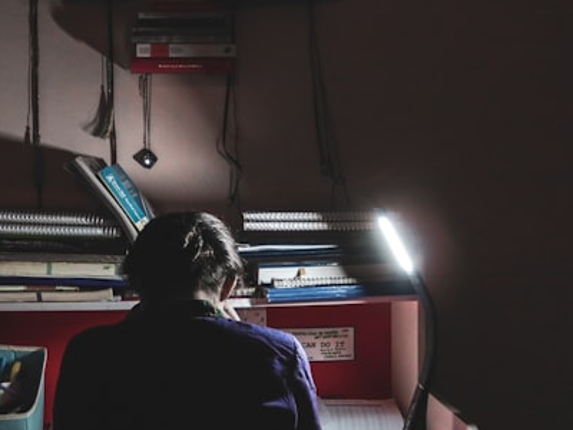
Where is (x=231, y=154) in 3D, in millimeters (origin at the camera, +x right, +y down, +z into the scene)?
(-137, -150, 2581)

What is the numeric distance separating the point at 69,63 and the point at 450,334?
1.16m

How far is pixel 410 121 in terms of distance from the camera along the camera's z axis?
104 inches

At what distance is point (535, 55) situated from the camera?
8.75ft

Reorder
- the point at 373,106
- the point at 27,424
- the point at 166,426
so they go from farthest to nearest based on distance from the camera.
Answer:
1. the point at 373,106
2. the point at 27,424
3. the point at 166,426

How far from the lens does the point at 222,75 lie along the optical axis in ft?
8.45

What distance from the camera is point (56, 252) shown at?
222 centimetres

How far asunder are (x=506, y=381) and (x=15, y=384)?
1225 millimetres

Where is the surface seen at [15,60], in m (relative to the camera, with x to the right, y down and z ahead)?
(-0.66, -0.38, 2.49)

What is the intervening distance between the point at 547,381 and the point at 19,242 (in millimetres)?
1374

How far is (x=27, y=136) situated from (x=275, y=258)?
2.31ft

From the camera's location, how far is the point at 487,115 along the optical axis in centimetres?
266

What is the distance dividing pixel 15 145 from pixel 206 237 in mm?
851

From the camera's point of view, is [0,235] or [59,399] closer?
[59,399]

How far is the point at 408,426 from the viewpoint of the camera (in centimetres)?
207

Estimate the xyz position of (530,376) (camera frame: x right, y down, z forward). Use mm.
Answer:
(601, 401, 2729)

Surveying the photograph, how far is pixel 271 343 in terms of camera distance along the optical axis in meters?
1.77

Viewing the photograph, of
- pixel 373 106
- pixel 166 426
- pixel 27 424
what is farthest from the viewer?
pixel 373 106

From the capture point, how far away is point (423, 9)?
8.57 feet

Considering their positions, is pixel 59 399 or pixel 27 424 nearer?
pixel 59 399

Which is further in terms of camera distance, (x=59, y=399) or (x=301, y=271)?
(x=301, y=271)

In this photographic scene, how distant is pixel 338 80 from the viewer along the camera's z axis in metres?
2.60

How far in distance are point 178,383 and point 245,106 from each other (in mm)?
1100
